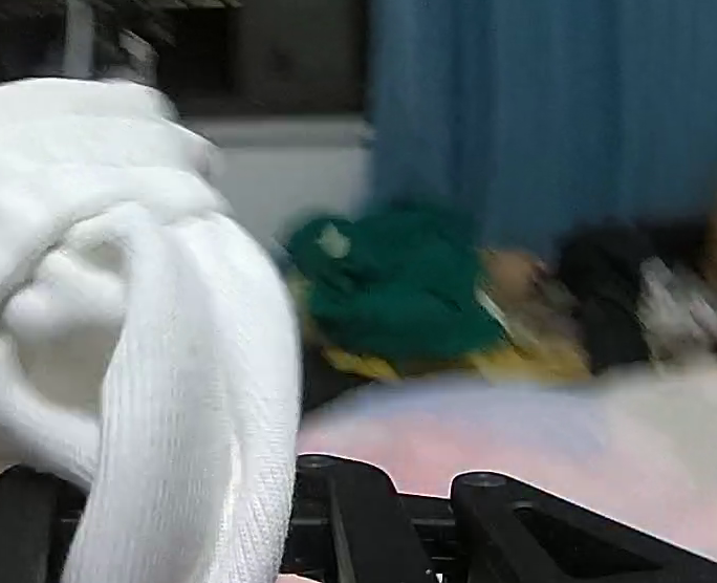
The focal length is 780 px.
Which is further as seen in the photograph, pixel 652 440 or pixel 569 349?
pixel 569 349

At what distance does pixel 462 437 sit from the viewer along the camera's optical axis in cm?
63.8

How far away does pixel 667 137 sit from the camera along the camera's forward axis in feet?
5.97

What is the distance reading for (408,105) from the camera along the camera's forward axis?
1.66m

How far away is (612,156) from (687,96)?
0.26 m

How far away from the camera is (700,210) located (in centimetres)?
187.7

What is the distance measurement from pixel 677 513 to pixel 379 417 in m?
0.27

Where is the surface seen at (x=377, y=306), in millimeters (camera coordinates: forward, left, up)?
(1346, -34, -26)

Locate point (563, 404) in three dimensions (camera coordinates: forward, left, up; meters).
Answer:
(0.716, -0.195, -0.106)

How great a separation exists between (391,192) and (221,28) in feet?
2.05

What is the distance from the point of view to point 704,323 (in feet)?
4.97

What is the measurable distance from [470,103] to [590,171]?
35.3 centimetres

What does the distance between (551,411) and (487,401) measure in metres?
0.06

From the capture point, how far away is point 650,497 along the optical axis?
593mm

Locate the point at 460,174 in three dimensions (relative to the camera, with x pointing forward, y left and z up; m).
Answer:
(1.761, -0.236, 0.260)

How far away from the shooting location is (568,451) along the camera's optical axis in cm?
64.2

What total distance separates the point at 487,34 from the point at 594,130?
357 millimetres

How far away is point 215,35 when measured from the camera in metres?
1.89

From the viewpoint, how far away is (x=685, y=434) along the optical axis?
677mm
